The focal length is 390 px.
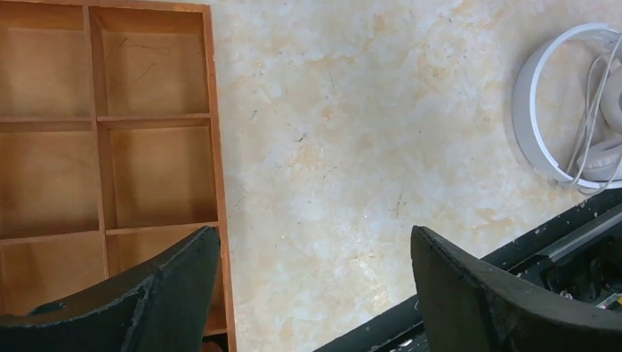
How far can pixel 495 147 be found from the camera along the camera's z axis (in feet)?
1.427

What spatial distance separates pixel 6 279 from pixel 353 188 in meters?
0.300

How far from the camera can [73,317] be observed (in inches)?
2.65

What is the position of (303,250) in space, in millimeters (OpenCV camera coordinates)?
(-7, 71, 366)

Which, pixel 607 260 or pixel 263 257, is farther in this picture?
pixel 607 260

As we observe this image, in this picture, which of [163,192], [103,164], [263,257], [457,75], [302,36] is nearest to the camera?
[103,164]

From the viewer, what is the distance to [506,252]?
0.442 m

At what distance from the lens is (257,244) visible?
354mm

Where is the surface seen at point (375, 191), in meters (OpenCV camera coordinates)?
(0.065, 0.016, 0.390)

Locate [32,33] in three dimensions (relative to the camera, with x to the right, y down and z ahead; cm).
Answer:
(-22.3, -11.4, 30.9)

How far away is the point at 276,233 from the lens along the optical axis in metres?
0.359

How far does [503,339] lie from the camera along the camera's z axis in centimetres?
8.3

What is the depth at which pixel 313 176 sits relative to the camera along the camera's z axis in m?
0.373

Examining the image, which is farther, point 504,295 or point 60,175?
point 60,175

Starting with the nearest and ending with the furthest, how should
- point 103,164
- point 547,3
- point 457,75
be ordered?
point 103,164 < point 457,75 < point 547,3

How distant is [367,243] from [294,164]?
10.7 cm

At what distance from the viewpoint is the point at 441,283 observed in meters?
0.118

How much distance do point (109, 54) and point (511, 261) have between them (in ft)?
1.541

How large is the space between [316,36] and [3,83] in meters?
0.266

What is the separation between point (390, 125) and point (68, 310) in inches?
14.15

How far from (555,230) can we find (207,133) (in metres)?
0.424

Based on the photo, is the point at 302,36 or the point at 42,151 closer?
the point at 42,151

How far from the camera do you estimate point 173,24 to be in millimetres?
321
